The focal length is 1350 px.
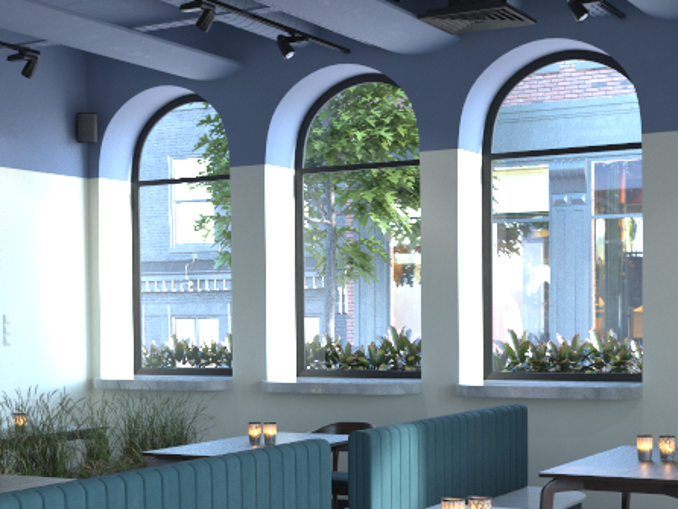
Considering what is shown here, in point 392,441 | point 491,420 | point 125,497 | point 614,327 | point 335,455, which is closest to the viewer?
point 125,497

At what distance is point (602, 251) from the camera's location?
9.88 meters

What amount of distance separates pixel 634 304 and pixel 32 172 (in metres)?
4.73

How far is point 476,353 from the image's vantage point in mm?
10103

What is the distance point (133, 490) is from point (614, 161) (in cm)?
613

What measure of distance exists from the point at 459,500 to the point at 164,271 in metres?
7.39

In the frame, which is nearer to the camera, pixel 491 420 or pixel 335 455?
pixel 491 420

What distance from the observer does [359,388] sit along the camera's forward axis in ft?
32.2

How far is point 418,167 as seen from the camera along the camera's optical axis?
10.5 m

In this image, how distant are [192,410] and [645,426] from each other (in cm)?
361

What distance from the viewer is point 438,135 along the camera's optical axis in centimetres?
993

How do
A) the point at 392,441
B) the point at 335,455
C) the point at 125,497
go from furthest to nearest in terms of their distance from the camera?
the point at 335,455 > the point at 392,441 > the point at 125,497

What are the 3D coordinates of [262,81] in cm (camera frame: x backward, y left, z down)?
(-1061, 60, -134)

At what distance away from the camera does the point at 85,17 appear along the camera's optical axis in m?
8.86

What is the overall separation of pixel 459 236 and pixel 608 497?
6.93 feet

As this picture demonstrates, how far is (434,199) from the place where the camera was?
9.93 metres

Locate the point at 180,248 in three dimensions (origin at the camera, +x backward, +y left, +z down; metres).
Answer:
(-11.50, 1.36, -0.05)

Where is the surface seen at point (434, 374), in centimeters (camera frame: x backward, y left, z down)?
(-988, -69, 88)

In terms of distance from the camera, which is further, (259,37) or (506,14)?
(259,37)

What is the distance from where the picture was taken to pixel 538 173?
10.1 metres

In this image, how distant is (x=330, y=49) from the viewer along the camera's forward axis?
10.4 meters

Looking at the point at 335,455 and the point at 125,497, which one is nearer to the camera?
the point at 125,497

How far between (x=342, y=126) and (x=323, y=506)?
5484 mm
